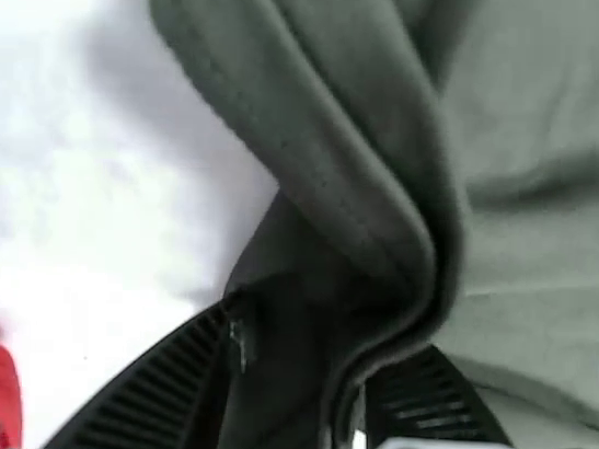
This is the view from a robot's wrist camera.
Work out whether pixel (137, 299) or pixel (440, 388) is the more distant one. Tell me briefly. It would be pixel (137, 299).
Distance of pixel (105, 356) from camera < 7.8 cm? no
Tell me how far into the scene pixel (42, 214) sits, measured from the camera. Roughly is fine. Tell me briefly. Somewhere near 10 cm.
